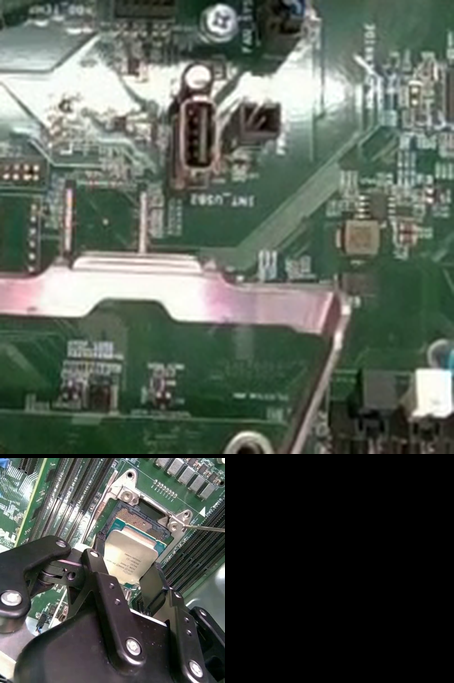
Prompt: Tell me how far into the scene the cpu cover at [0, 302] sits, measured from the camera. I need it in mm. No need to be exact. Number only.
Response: 124

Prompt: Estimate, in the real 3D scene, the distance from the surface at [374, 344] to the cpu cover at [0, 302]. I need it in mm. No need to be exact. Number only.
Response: 88

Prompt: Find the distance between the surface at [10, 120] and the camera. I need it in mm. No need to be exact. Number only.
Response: 179

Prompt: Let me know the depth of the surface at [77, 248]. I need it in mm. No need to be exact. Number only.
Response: 178

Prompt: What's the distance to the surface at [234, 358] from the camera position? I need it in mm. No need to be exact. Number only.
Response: 180

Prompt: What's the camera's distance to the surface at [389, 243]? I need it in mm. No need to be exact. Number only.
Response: 189

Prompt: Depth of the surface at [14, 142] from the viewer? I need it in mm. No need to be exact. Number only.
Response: 178

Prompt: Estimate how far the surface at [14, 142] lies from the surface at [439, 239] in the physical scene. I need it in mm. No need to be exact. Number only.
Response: 88

